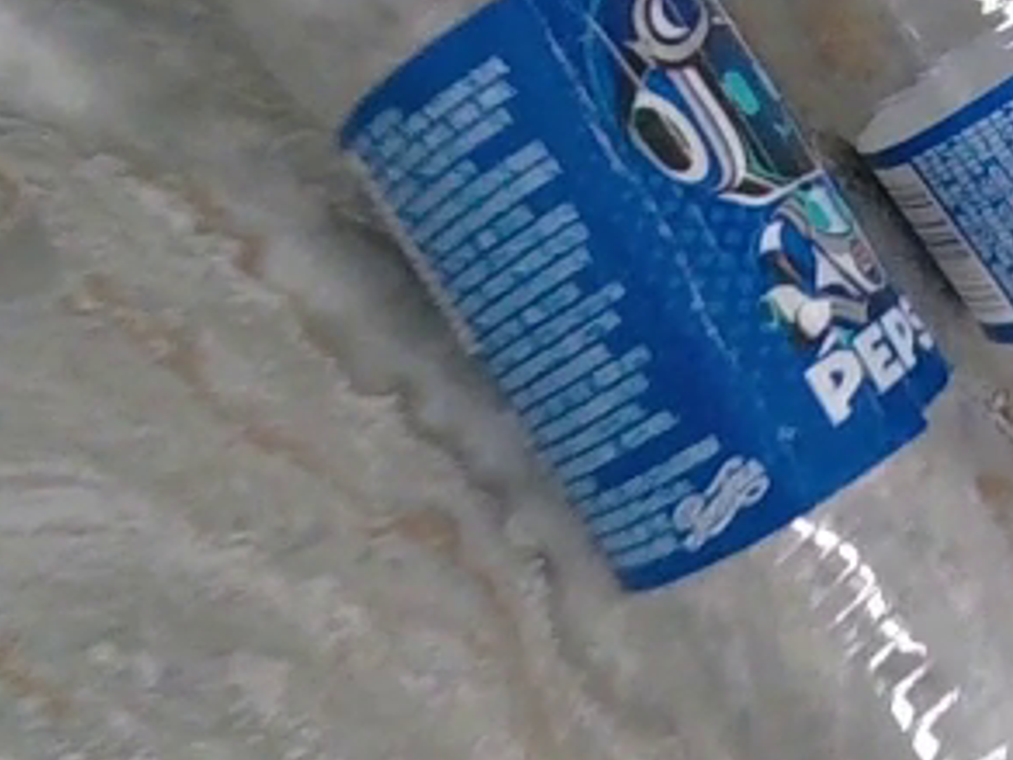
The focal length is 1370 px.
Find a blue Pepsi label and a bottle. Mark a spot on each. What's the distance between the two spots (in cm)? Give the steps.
Blue Pepsi label: at (601, 189), depth ≈ 17.2 cm
Bottle: at (1004, 50), depth ≈ 20.5 cm
Gap across the image ≈ 6.5 cm
Depth gap = 20.5 - 17.2 = 3.3 cm
Total distance = √(gap across the image² + depth gap²) = √(6.5² + 3.3²) = 7.3 cm
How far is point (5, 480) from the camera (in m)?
0.19
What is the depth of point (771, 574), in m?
0.23
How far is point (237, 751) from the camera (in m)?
0.20
